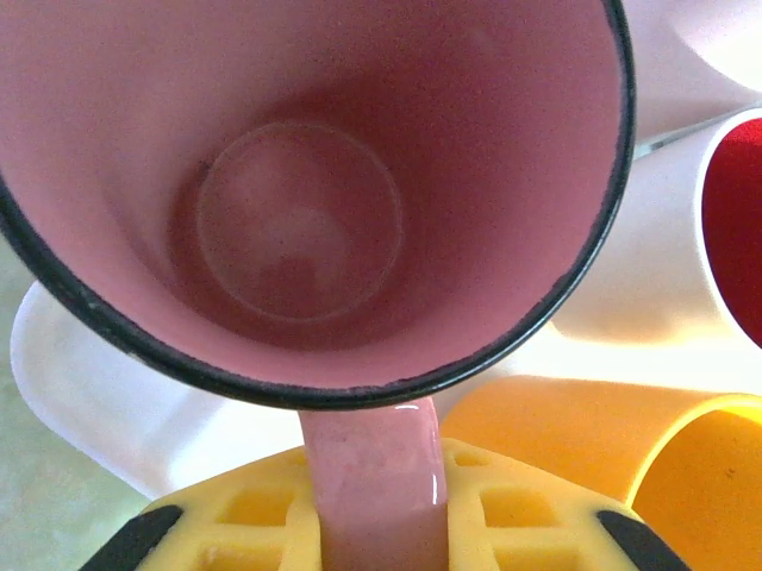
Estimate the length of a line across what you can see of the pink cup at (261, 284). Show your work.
Actual span ≈ 6.3 cm
Endpoints: (43, 284), (574, 284)
Span in pixels = 574 - 43 = 531 px
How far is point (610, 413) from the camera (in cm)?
11.2
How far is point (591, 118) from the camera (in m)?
0.07
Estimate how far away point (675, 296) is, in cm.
14.0
